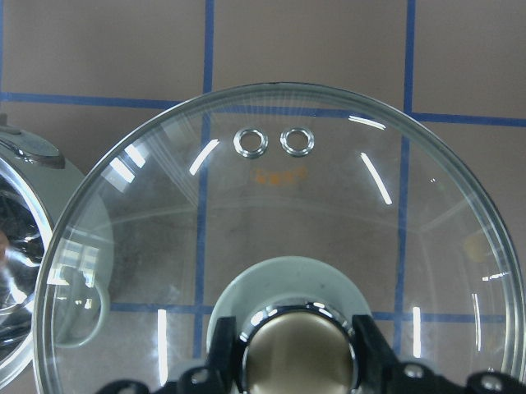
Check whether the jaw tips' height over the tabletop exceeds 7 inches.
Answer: Yep
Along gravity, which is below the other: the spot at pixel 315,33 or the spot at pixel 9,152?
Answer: The spot at pixel 315,33
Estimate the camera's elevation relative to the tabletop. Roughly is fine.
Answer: 18 inches
